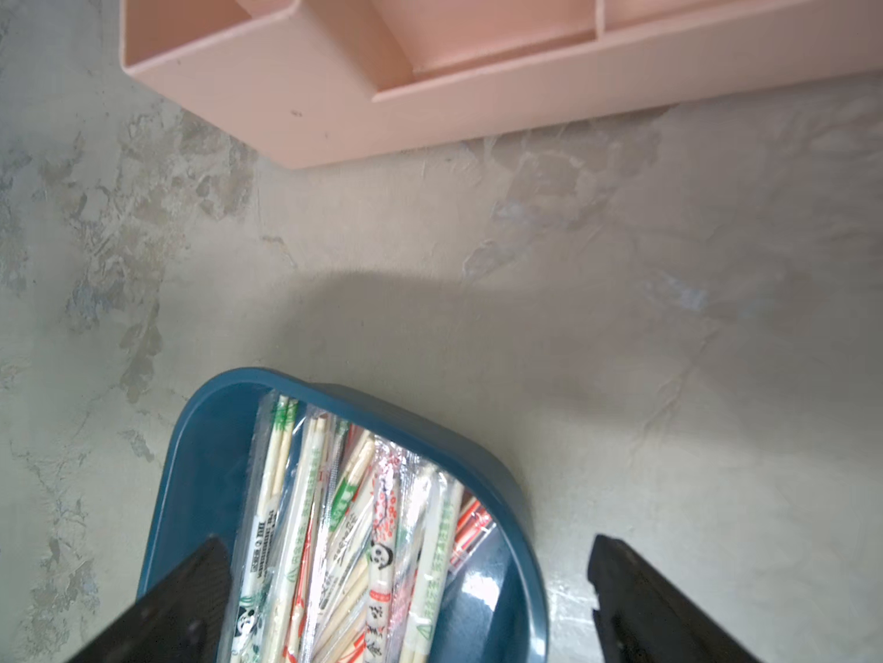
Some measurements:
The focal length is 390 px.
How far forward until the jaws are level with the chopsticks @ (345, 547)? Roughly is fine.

It's 0.07 m.

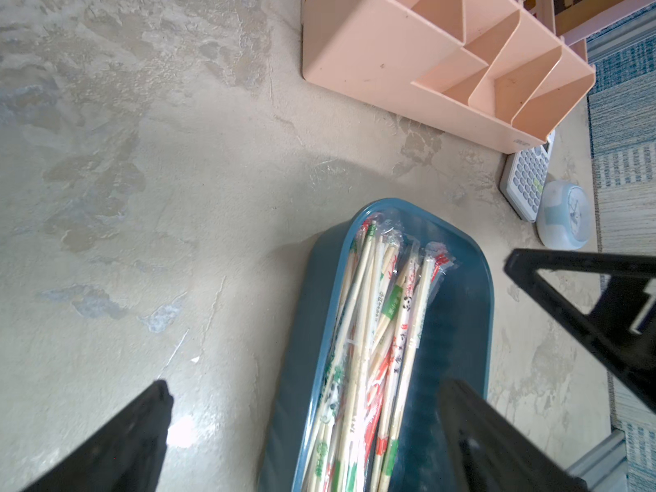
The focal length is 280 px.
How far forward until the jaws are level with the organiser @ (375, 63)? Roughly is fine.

It's 0.18 m.

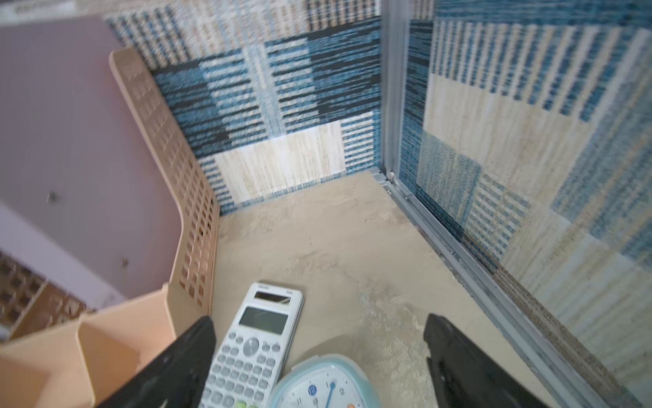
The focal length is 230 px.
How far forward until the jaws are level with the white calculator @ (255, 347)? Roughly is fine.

It's 0.10 m.

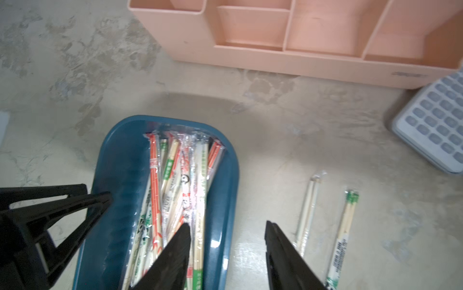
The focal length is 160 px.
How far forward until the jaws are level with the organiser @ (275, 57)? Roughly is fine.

It's 0.15 m.

